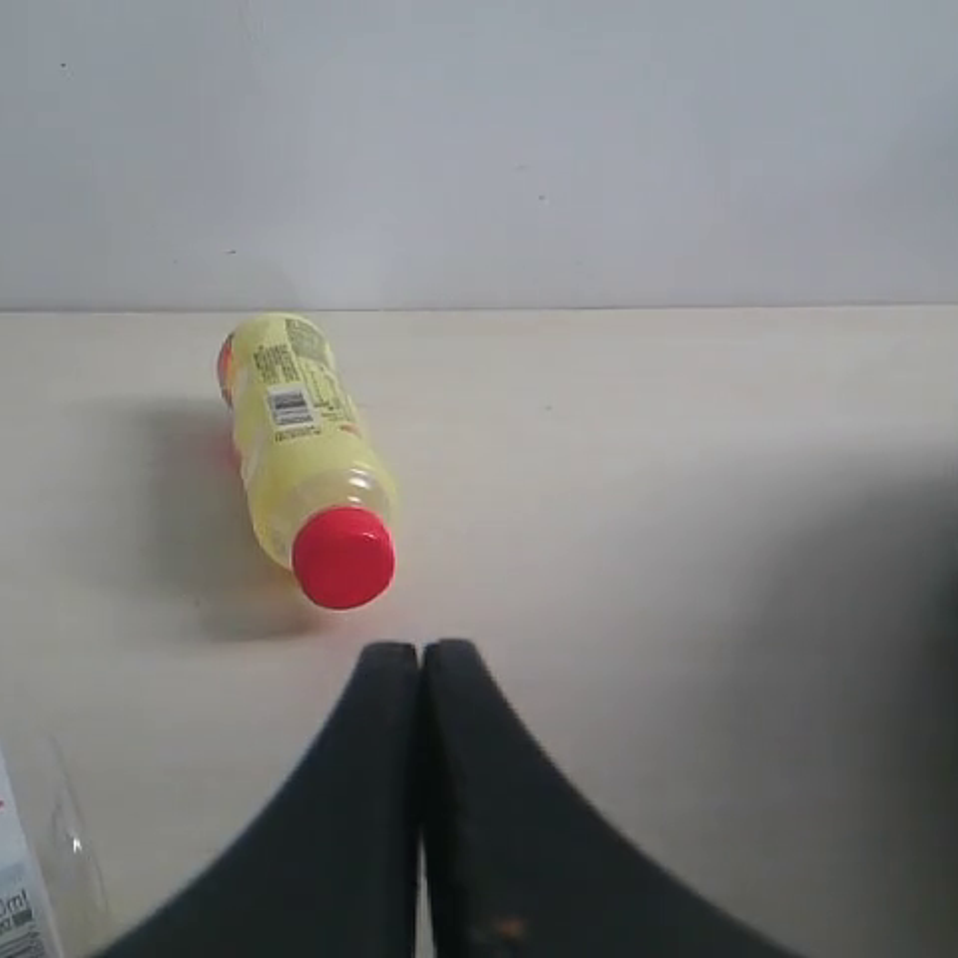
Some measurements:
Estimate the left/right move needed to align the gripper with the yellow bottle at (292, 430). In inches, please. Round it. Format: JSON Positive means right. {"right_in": -2}
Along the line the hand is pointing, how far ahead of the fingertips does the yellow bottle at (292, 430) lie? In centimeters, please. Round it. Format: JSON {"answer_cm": 30}
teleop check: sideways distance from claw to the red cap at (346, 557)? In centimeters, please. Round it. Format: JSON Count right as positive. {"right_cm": -2}
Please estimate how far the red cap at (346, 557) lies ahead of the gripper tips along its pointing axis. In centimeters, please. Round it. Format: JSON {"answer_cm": 23}
